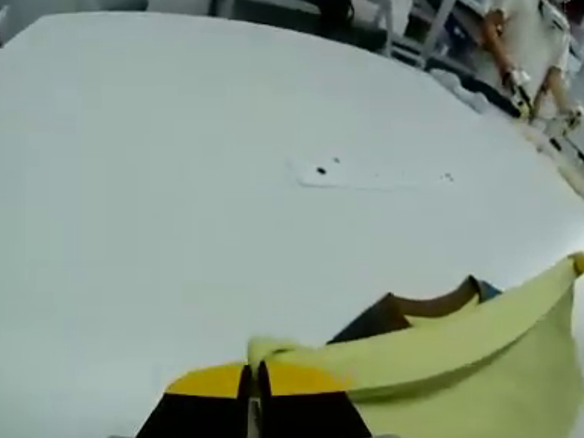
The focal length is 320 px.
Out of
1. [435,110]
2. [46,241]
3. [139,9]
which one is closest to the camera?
[46,241]

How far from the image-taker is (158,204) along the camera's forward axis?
231 millimetres

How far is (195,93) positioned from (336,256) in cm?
26.3

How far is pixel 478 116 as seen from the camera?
2.735ft

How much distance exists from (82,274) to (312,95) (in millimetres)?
403

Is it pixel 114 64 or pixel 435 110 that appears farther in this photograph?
pixel 435 110

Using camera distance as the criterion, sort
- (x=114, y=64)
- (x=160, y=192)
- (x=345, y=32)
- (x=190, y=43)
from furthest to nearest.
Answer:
(x=345, y=32)
(x=190, y=43)
(x=114, y=64)
(x=160, y=192)

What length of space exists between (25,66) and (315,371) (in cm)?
52.9

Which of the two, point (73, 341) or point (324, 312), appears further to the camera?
point (324, 312)

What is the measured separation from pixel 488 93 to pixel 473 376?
4.703ft

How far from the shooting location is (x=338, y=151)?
367 mm

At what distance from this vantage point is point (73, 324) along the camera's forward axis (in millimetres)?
148

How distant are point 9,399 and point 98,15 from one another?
0.756 m

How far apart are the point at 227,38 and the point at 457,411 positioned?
66.5 cm

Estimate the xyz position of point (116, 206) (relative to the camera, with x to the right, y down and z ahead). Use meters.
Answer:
(-0.131, -0.010, 0.216)

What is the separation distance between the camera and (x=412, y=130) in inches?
19.93

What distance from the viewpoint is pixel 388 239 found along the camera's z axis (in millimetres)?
289

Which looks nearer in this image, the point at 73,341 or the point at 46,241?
the point at 73,341

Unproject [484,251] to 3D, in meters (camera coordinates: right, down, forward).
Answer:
(0.232, 0.038, 0.336)

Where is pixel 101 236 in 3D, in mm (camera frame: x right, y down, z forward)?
(-131, 12, 194)

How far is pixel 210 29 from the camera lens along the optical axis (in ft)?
1.910

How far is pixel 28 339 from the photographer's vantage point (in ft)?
0.423

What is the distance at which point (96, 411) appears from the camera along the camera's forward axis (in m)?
0.122
